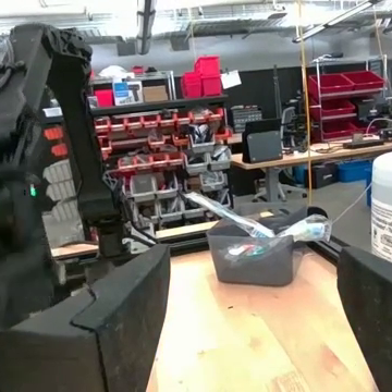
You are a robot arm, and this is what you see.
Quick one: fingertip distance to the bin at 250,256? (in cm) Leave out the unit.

43.8

